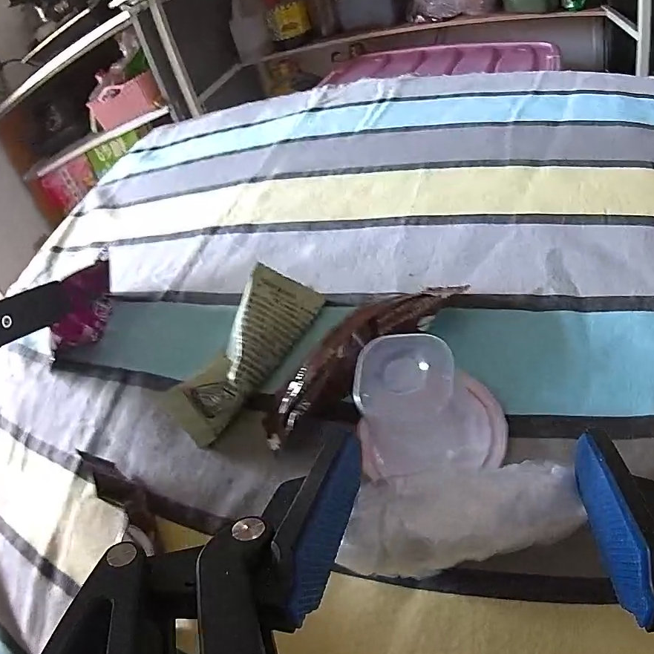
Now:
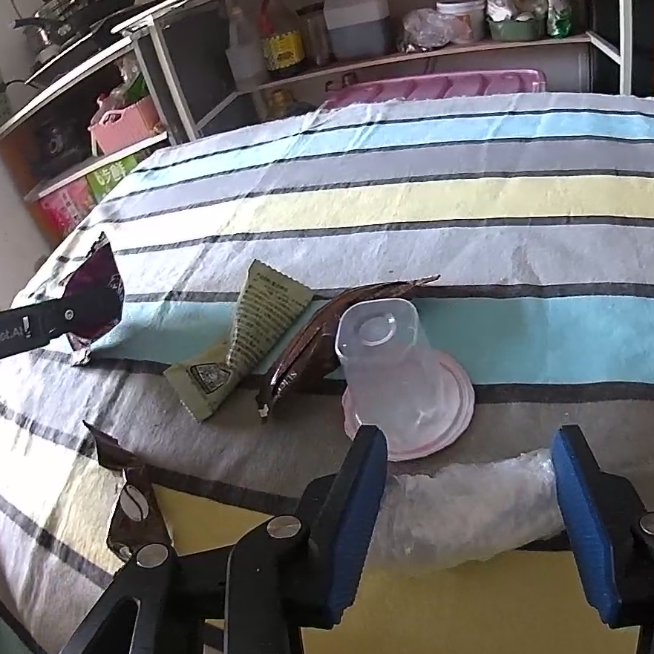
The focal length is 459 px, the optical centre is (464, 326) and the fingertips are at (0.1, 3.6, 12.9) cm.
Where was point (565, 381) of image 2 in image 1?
[609, 413]
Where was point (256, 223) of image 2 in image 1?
[259, 213]
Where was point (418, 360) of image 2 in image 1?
[452, 406]
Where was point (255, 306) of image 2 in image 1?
[260, 316]
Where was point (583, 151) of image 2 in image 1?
[615, 138]
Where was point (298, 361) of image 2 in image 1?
[312, 388]
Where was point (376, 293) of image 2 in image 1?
[398, 310]
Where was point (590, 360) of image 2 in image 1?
[636, 387]
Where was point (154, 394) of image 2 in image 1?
[151, 413]
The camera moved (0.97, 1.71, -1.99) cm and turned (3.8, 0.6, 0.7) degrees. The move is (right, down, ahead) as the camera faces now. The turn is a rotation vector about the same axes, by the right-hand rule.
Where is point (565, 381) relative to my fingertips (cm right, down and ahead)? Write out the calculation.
Same point in image 1: (609, 413)
Lens distortion: small
Without the rotation = (609, 413) rotated by (-3.8, -0.6, -0.7) degrees = (607, 443)
Disparity in y = 443 - 381 = 62 px
Pixels from centre = 443 - 326 = 117 px
Depth = (focal length · move down - pixels from centre · move ahead) / disparity = (459 · 1.71 - 117 · (-1.99)) / 62 = (784.89 - (-232.83)) / 62 = 1017.72 / 62 = 16.4 cm
Right of the camera = (x - centre x) · depth / focal length = (565 - 464) · 16.4 / 459 = 3.6 cm
Down from the camera = (y - centre y) · depth / focal length = (381 - 326) · 16.4 / 459 = 2.0 cm
From the fingertips = (right, down, depth) - fingertips = (3.6, 2.0, 16.4) - (0.1, 3.6, 12.9) = (3.5, -1.6, 3.5) cm
Would the fingertips close on that exact spot? no
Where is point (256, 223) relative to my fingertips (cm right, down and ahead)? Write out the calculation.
Same point in image 1: (259, 213)
Lens distortion: large, but it mostly cancels out here
Without the rotation = (259, 213) rotated by (-3.8, -0.6, -0.7) degrees = (255, 247)
Disparity in y = 247 - 223 = 24 px
Pixels from centre = 247 - 326 = -79 px
Depth = (focal length · move down - pixels from centre · move ahead) / disparity = (459 · 1.71 - (-79) · (-1.99)) / 24 = (784.89 - 157.21) / 24 = 627.68 / 24 = 26.2 cm
Right of the camera ≈ -13.0 cm
Down from the camera ≈ -6.4 cm
From the fingertips = (right, down, depth) - fingertips = (-13.0, -6.4, 26.2) - (0.1, 3.6, 12.9) = (-13.1, -10.0, 13.3) cm
Would the fingertips close on that exact spot? no
